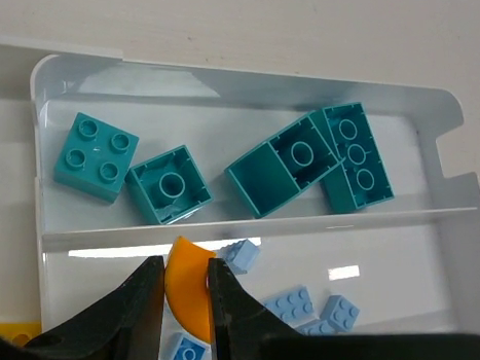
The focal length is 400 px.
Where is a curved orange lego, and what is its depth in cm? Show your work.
Pixel: (188, 297)
Endpoints: (187, 332), (190, 242)
Size in the image = sqrt((190 - 187)^2 + (332 - 242)^2) = 90 px
Physical size ≈ 3.3 cm
Distance from the camera = focal length * physical size / size in the image = 400 * 3.3 / 90 = 14.7 cm
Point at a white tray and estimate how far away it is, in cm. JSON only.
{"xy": [451, 192], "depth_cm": 27.0}
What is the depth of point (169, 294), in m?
0.148
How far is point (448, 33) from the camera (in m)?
0.331
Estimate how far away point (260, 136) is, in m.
0.246
